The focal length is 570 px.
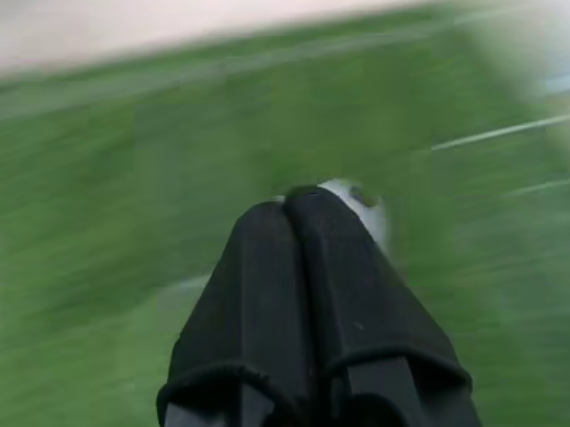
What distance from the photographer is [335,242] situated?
7.3cm

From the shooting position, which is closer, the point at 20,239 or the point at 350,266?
the point at 350,266

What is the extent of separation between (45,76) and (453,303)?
14.8 cm

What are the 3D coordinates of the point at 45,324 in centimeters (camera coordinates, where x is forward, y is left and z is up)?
(13.6, 5.8, -2.7)

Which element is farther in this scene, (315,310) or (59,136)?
(59,136)

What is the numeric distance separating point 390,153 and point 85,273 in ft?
0.310

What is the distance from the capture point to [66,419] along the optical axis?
0.124m

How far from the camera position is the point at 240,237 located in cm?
7.8

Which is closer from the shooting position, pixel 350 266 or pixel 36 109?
pixel 350 266

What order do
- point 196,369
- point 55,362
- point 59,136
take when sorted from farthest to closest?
point 59,136, point 55,362, point 196,369

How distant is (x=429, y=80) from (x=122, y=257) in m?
0.117

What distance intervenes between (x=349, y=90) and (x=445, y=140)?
36 millimetres

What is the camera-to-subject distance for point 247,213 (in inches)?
3.35

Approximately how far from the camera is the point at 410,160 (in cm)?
17.1

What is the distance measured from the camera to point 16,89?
0.181m

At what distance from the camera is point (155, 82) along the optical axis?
0.186 meters

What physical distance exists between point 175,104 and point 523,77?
12.0 cm

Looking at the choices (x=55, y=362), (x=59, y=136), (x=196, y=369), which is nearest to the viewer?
(x=196, y=369)

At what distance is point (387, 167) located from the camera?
6.67 inches

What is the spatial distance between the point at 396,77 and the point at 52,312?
0.131m

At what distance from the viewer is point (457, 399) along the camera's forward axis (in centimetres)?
6.4

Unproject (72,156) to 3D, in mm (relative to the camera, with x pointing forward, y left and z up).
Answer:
(166, 64, 17)

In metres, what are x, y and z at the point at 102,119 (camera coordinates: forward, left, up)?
(0.175, 0.058, 0.030)
